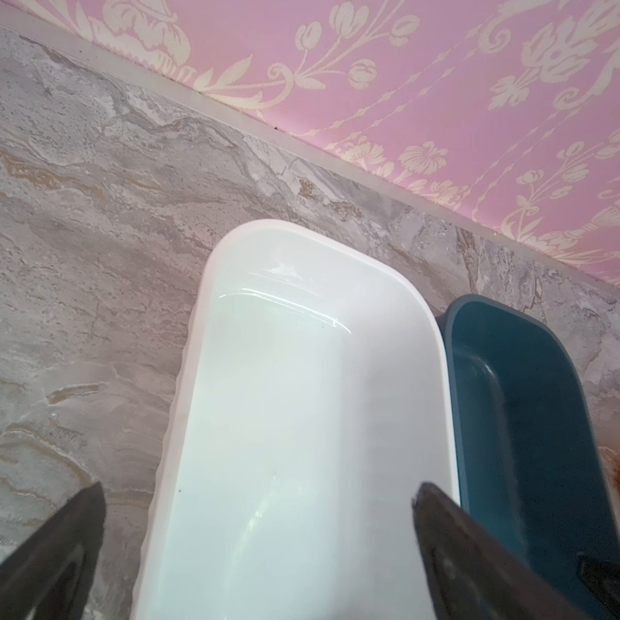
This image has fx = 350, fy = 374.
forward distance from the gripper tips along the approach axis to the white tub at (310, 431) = 11.2 cm.
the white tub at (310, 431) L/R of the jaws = Right.
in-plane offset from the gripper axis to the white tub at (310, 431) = Right by 3.6 cm, down by 8.9 cm.
